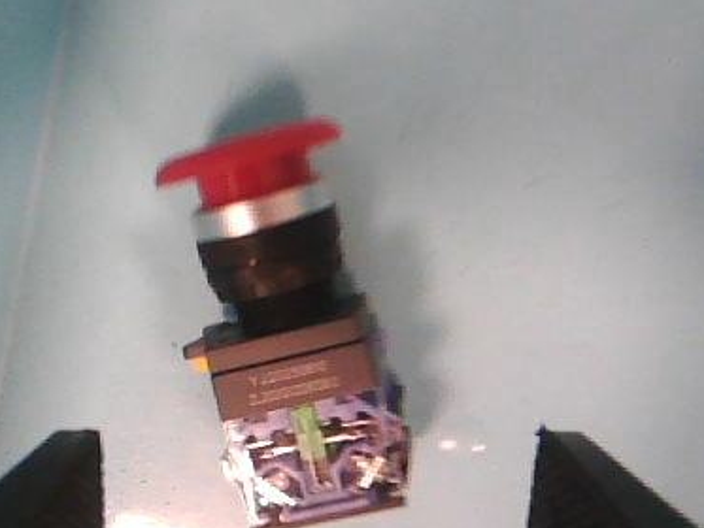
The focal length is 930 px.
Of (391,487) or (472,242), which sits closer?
(391,487)

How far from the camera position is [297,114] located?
0.227 meters

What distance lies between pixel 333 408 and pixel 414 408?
0.043m

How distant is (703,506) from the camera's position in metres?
0.233

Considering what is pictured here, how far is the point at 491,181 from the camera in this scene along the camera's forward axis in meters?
0.227

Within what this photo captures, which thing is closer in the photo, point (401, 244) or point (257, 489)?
point (257, 489)

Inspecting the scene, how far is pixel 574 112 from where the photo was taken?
224 millimetres

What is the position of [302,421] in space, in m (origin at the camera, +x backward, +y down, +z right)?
(-0.197, 0.034, -0.010)

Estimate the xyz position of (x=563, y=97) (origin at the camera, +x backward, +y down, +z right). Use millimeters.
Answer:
(-224, -40, 50)

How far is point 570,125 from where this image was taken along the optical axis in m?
0.225

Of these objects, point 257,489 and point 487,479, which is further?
point 487,479

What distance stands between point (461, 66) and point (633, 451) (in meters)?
0.103

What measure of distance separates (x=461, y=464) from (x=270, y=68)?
0.109m

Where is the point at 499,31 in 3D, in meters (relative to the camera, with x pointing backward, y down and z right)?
(-0.223, -0.055, 0.035)

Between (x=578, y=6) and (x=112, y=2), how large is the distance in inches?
4.37

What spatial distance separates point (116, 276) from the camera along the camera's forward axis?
0.764ft

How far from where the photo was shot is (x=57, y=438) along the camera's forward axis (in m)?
0.108

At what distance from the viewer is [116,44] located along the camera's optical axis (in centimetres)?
22.7

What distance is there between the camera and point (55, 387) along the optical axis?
0.773 feet

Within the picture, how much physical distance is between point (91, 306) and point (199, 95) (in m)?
0.060

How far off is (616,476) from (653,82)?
0.143m
